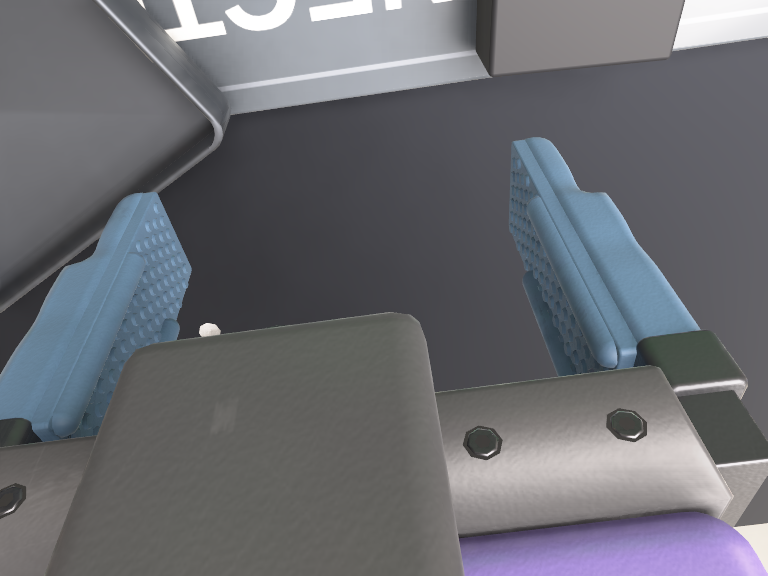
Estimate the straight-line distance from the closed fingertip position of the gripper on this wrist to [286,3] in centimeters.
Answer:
11.1

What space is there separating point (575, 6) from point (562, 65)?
0.067 feet

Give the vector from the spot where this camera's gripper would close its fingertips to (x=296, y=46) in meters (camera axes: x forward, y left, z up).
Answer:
(0.072, 0.024, 0.077)

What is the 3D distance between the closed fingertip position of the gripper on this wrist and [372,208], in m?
0.144

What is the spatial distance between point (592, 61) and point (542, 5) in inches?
1.20

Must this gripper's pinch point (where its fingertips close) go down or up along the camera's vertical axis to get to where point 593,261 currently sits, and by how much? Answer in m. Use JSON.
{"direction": "down", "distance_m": 0.017}

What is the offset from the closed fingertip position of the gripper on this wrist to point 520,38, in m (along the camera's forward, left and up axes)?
(0.046, -0.062, 0.069)

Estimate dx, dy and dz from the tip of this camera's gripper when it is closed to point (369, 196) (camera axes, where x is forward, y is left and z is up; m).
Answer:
(0.137, -0.004, 0.026)

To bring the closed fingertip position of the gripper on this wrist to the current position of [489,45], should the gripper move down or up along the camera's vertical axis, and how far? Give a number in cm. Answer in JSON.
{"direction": "up", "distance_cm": 6.8}

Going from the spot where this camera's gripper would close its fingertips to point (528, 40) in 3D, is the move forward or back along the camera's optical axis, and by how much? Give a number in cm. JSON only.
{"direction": "forward", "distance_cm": 4.7}

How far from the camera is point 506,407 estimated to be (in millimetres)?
72

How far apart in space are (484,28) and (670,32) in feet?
0.223

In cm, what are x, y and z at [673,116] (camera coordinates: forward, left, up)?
(27.4, -14.3, 8.5)

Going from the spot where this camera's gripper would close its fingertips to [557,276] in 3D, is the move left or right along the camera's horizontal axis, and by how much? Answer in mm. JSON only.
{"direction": "right", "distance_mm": 46}

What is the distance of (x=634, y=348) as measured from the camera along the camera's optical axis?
9.0 centimetres

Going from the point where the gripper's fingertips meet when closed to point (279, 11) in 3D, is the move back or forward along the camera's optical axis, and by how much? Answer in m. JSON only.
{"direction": "forward", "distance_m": 0.063}

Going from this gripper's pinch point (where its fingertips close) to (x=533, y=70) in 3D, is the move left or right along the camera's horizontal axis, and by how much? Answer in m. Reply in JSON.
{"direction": "right", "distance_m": 0.069}

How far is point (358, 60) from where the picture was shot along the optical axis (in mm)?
233

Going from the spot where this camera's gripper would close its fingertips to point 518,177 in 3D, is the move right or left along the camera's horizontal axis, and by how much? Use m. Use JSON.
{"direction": "right", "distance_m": 0.047}

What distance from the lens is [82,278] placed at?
121mm
